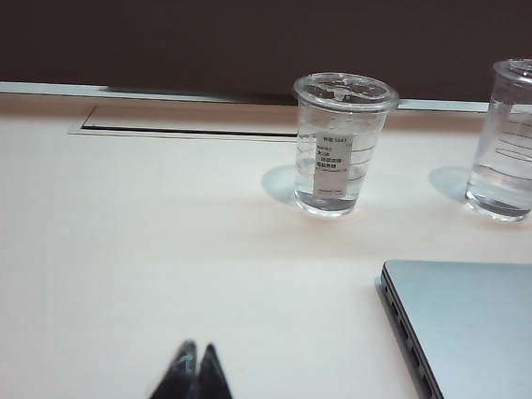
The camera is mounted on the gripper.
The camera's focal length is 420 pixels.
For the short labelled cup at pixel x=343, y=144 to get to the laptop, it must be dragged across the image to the right.
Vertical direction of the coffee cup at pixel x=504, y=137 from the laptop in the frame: up
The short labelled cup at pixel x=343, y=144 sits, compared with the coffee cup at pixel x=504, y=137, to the left in the photo.
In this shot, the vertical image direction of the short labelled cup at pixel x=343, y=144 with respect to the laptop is up.
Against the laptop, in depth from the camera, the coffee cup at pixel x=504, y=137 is farther.
